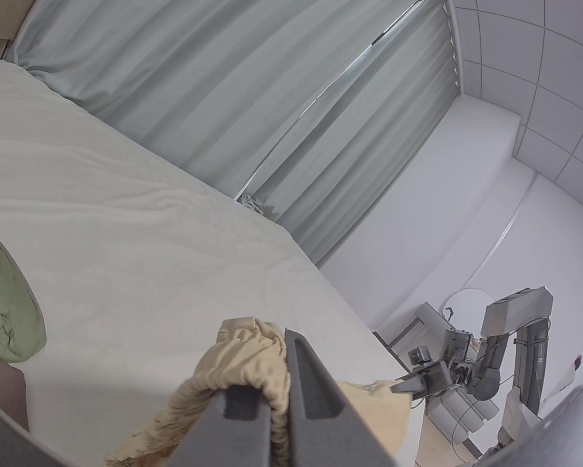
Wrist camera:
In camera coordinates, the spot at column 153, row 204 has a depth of 1.8 feet.
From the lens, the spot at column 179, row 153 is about 3.3 feet away.
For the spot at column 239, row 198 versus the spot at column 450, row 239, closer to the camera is the spot at column 239, row 198.
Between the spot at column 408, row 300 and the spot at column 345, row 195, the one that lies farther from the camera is the spot at column 408, row 300.
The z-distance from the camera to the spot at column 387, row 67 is 4.1 feet.
